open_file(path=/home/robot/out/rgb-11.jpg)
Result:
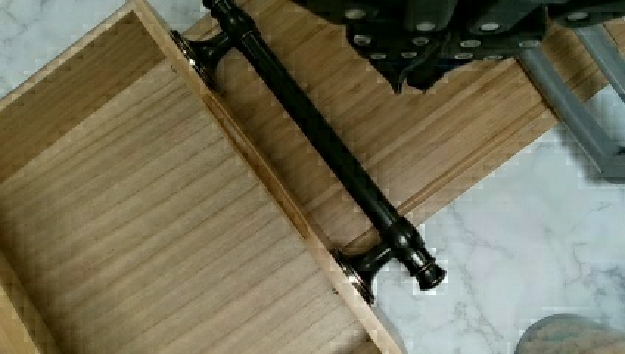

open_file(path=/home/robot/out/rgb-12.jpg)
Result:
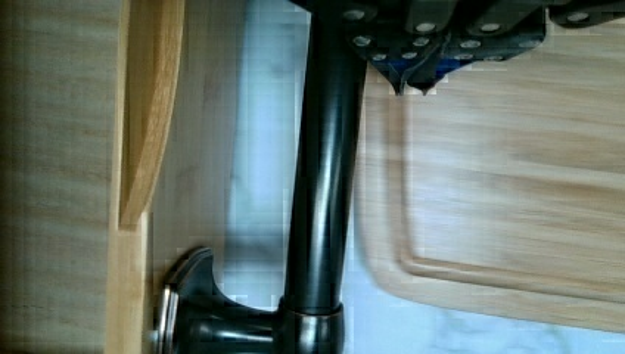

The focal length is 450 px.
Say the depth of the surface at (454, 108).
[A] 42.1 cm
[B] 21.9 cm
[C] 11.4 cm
B
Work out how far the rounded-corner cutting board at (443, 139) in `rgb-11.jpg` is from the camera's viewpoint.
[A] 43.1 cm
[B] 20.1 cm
A
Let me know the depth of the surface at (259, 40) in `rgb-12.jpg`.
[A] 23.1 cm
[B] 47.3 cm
A
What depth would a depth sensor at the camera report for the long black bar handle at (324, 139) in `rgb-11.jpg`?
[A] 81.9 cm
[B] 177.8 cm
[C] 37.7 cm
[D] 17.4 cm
C
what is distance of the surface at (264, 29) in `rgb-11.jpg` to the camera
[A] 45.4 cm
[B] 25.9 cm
A
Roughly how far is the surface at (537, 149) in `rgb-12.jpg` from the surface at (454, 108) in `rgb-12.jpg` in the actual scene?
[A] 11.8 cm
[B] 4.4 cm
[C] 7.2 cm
B
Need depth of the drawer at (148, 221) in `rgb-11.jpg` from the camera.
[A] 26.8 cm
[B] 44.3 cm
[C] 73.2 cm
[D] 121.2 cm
B
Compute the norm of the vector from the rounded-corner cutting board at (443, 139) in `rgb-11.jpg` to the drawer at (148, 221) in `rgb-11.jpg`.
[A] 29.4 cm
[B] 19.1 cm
A
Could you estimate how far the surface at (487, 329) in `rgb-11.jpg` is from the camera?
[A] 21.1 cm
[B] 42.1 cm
B
